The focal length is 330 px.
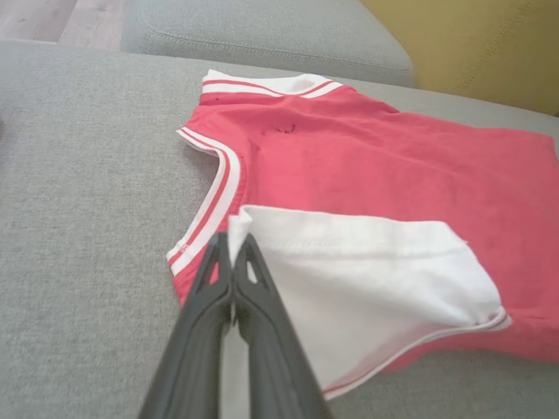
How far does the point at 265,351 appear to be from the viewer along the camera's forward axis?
0.067 m

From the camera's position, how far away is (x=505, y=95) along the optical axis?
2.229 feet

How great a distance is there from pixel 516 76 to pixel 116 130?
718mm

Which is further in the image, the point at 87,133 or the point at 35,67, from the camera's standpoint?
the point at 35,67

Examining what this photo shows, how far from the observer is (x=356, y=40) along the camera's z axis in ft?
2.075

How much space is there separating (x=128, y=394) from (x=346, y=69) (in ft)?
1.985

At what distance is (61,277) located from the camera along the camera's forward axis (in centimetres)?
16.8

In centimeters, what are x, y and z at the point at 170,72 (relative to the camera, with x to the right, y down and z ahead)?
(-11.8, -14.9, 34.1)

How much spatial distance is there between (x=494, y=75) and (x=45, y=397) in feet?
2.605

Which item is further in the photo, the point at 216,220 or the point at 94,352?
the point at 216,220

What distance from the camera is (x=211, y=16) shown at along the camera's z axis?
0.533 m

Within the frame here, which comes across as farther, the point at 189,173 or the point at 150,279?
the point at 189,173

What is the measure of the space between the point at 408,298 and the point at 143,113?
0.252 meters

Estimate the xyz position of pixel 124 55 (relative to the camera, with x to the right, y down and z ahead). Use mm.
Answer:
(-174, -175, 345)

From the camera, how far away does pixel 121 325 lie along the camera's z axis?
0.539ft

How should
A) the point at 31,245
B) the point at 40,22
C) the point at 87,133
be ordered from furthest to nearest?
the point at 40,22
the point at 87,133
the point at 31,245

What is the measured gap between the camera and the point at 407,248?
14.6cm

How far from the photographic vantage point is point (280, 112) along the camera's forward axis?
289 mm

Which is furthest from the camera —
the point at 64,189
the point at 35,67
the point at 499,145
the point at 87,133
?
the point at 499,145

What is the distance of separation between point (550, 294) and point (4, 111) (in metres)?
0.458

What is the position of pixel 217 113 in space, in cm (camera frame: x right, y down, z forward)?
(-5.0, -7.9, 26.3)

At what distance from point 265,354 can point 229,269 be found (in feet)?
0.082

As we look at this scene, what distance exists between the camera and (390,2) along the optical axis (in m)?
0.818
